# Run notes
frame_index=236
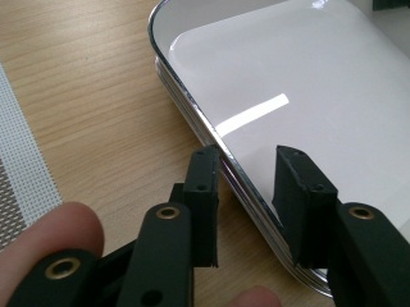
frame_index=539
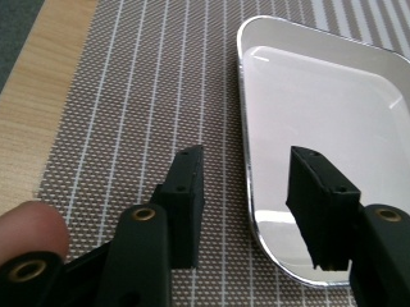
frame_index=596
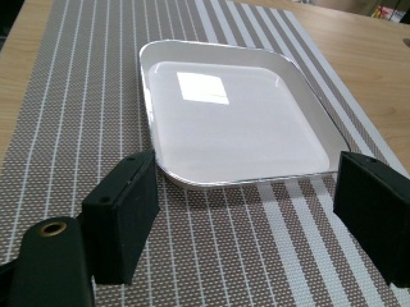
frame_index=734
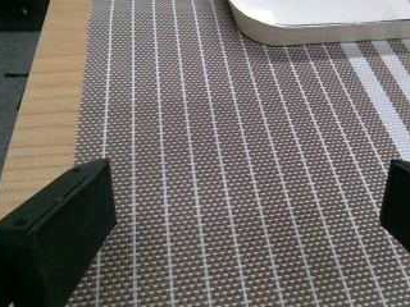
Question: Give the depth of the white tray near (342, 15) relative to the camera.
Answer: 18.4 cm

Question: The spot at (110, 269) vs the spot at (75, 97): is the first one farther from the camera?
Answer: no

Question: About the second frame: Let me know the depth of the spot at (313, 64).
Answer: 18.8 cm

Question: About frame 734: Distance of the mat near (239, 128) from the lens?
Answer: 13.4 cm

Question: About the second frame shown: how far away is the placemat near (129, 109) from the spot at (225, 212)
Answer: 6.7 cm

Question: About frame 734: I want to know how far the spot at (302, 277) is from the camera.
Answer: 10.2 cm

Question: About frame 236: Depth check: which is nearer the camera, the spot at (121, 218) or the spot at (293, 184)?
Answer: the spot at (293, 184)

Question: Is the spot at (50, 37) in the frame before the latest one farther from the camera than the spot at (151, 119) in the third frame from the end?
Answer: yes

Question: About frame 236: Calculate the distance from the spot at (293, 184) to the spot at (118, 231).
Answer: 7.2 cm

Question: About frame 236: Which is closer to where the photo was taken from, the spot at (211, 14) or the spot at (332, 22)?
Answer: the spot at (211, 14)

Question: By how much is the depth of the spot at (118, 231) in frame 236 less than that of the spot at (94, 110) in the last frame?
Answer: 2.4 cm

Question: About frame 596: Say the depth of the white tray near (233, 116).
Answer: 23.0 cm

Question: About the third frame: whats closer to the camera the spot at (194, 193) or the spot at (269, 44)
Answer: the spot at (194, 193)

